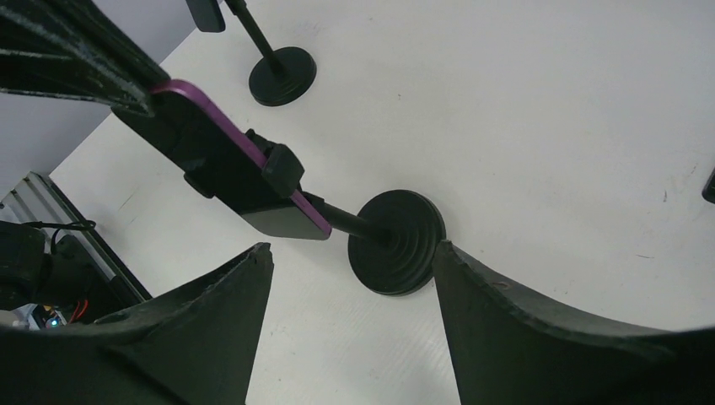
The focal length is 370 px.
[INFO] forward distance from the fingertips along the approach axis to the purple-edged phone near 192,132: 7 cm
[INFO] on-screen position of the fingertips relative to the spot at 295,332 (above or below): above
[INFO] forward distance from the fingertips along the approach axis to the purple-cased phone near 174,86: 7 cm
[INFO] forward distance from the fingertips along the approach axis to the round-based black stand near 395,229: 15 cm
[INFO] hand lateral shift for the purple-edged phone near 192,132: 8 cm to the left
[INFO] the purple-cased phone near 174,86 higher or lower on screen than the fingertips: higher
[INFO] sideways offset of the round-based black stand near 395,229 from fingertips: 4 cm to the right
